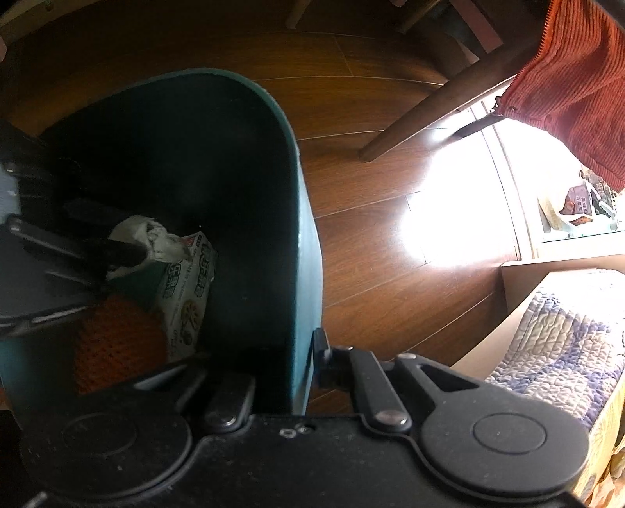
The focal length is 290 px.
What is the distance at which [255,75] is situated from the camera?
17.69 inches

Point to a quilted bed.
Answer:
(566, 352)

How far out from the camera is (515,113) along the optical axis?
0.155 metres

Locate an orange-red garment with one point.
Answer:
[577, 78]

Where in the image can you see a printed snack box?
(187, 289)

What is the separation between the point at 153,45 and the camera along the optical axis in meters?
0.379

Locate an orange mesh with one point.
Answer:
[117,348]

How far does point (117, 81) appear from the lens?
35.8cm

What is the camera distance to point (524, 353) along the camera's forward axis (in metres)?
0.184

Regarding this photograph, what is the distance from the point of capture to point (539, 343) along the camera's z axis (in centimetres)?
17.8
